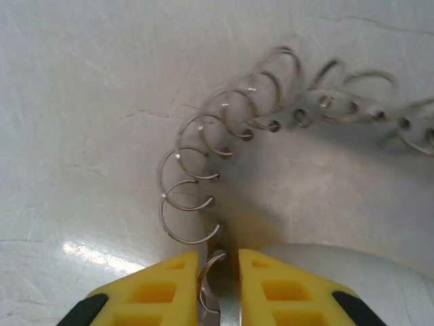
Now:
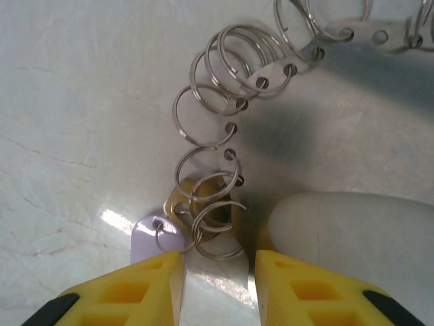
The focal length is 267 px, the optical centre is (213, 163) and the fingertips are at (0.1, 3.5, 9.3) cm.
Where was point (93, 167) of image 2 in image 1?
[40, 241]
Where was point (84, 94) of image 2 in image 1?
[15, 168]
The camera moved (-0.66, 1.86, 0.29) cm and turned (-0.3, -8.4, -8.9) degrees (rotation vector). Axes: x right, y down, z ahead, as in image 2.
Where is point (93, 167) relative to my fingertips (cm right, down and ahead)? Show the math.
Same point in image 1: (40, 241)
Lens distortion: small
Corrected for the turn = (40, 241) rotated by (0.3, 8.4, 8.9) degrees = (82, 211)
Shift in y = 211 − 167 = 44 px
Pixels from centre = 211 − 163 = 48 px
Depth = (focal length × move down − pixels from centre × move ahead) / shift = (267 × 1.86 − 48 × 0.29) / 44 = (496.62 − 13.92) / 44 = 482.7 / 44 = 11.0 cm
Right of the camera = (x − centre x) × depth / focal length = (93 − 213) × 11.0 / 267 = -4.9 cm
Down from the camera = (y − centre y) × depth / focal length = (167 − 163) × 11.0 / 267 = 0.2 cm
Offset = (right, down, depth) − fingertips = (-4.9, 0.2, 11.0) − (0.1, 3.5, 9.3) = (-5.0, -3.3, 1.7) cm
Would the fingertips close on that exact spot? no
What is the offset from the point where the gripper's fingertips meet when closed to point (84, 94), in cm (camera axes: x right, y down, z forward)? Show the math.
Same point in image 1: (15, 168)
Lens distortion: small
Corrected for the turn = (15, 168) rotated by (0.3, 8.4, 8.9) degrees = (71, 141)
Shift in y = 141 − 94 = 47 px
Pixels from centre = 141 − 163 = -22 px
Depth = (focal length × move down − pixels from centre × move ahead) / shift = (267 × 1.86 − (-22) × 0.29) / 47 = (496.62 − (-6.38)) / 47 = 503 / 47 = 10.7 cm
Right of the camera = (x − centre x) × depth / focal length = (84 − 213) × 10.7 / 267 = -5.2 cm
Down from the camera = (y − centre y) × depth / focal length = (94 − 163) × 10.7 / 267 = -2.8 cm
Offset = (right, down, depth) − fingertips = (-5.2, -2.8, 10.7) − (0.1, 3.5, 9.3) = (-5.3, -6.3, 1.4) cm
Would the fingertips close on that exact spot? no
